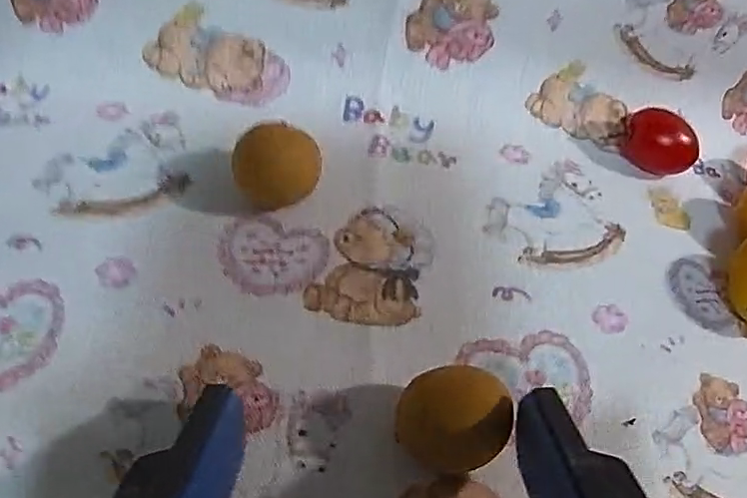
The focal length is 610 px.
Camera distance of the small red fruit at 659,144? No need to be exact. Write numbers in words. nineteen centimetres
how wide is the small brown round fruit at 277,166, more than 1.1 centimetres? yes
